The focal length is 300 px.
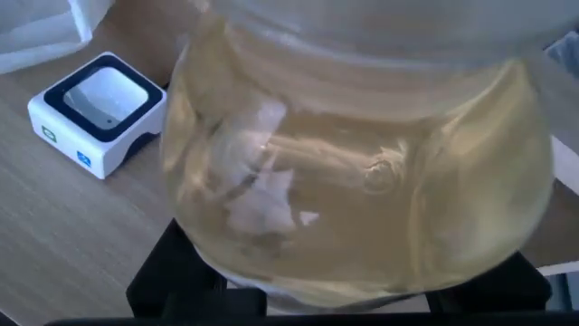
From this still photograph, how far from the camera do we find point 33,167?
12.31 inches

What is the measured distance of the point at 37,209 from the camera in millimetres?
296

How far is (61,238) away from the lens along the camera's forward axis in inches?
11.53

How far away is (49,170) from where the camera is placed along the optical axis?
1.043ft

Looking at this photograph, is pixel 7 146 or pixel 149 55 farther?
pixel 149 55

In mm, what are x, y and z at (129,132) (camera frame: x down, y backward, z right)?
(-32, -323, -175)

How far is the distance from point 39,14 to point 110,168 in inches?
10.34

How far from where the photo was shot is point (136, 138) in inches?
13.47

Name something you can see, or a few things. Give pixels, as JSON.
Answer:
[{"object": "bottle", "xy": [363, 181]}]

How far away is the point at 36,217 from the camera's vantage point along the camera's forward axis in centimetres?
29.2

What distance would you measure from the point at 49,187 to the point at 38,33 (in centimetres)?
21.9

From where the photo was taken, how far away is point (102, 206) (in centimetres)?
32.3

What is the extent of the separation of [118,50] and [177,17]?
0.463 ft

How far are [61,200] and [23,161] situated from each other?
5.9cm

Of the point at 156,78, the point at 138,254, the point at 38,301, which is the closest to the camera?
the point at 38,301

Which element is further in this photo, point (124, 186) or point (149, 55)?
point (149, 55)

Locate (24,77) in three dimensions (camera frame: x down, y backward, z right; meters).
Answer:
(-0.104, -0.358, -0.324)

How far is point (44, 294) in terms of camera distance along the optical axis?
0.266 metres
